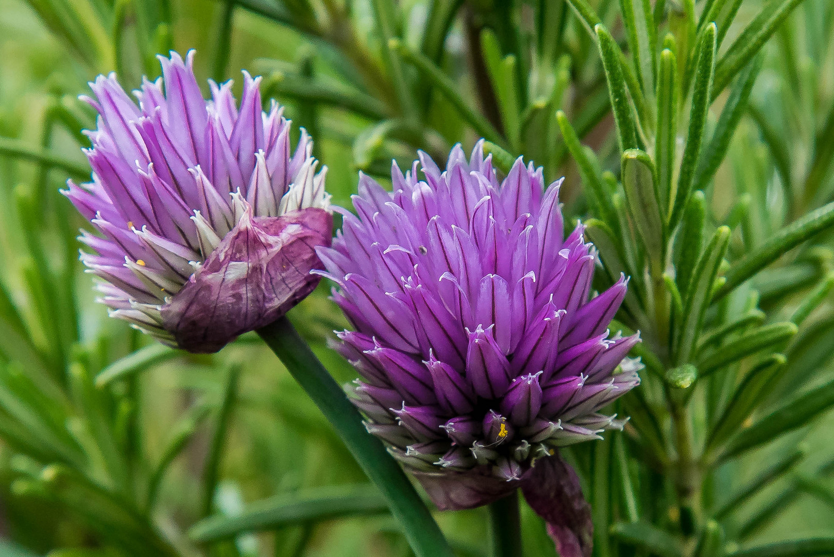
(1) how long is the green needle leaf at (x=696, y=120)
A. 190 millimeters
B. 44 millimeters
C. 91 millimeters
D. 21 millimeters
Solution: D
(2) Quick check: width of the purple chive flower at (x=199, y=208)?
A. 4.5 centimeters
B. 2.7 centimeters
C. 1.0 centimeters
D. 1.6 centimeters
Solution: B
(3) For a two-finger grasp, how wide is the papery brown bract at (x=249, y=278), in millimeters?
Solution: 9 millimeters
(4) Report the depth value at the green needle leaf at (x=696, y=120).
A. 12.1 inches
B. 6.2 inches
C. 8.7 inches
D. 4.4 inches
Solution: D
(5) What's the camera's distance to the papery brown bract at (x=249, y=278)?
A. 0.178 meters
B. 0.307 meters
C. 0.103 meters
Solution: C
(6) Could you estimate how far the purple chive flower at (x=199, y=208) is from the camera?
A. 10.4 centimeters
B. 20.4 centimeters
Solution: A
